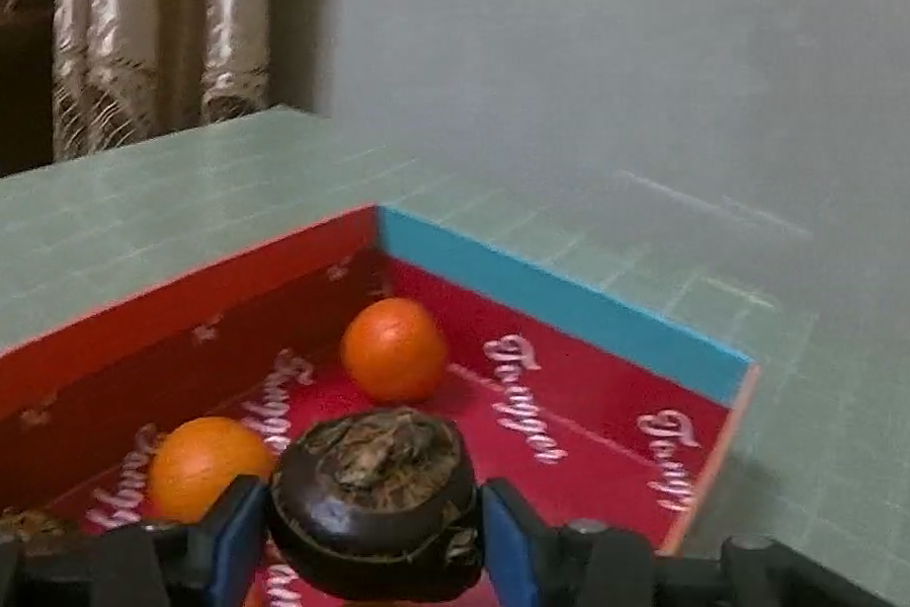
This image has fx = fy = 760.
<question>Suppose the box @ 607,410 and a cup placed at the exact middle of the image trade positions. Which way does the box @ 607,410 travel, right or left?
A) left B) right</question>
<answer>A) left</answer>
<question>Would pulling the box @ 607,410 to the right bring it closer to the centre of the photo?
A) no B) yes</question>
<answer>A) no</answer>
